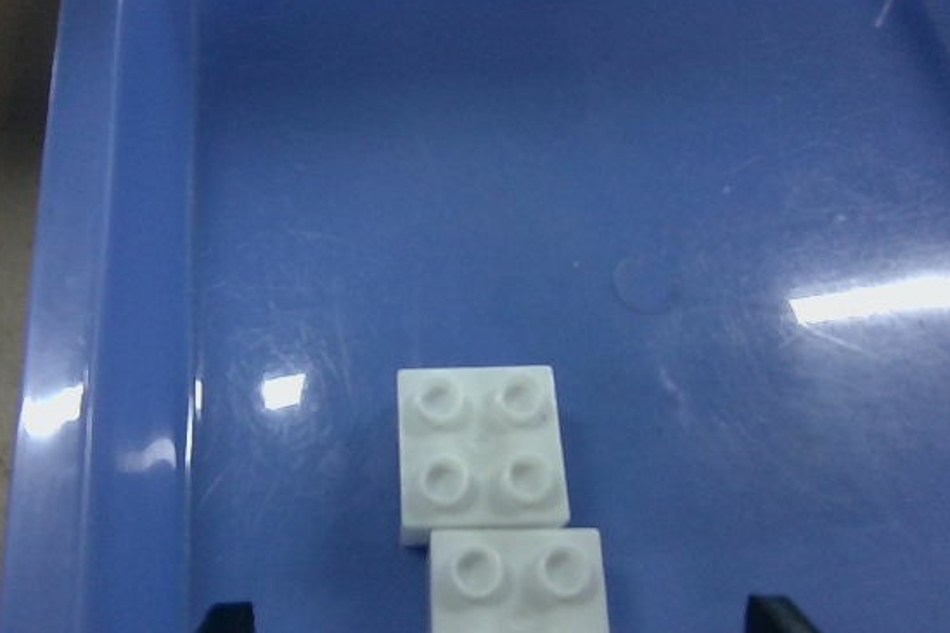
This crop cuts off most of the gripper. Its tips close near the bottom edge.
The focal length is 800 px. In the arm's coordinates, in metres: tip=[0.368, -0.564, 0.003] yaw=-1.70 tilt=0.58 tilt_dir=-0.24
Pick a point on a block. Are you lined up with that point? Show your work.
Block: pixel (519, 632)
Going straight down, the gripper lands at: (496, 623)
Gap right in the picture ≈ 0.002 m
Gap up in the picture ≈ -0.004 m
Picture right, in the arm's axes = (cos(yaw), sin(yaw)) = (cos(-1.70), sin(-1.70)) = (-0.129, -0.992)
Picture up, in the arm's axes = (-sin(yaw), cos(yaw)) = (0.992, -0.129)
Move = gap right × picture right + gap up × picture up = 0.002 × (-0.129, -0.992) + (-0.004) × (0.992, -0.129) = (-0.004, -0.001) m
Target = tip + move = (0.368, -0.564) + (-0.004, -0.001) = (0.364, -0.565) m
Distance to move = √((-0.004)² + (-0.001)²) = 0.004 m
Lined up (within 0.02 m)? 0.004 < 0.02, so yes
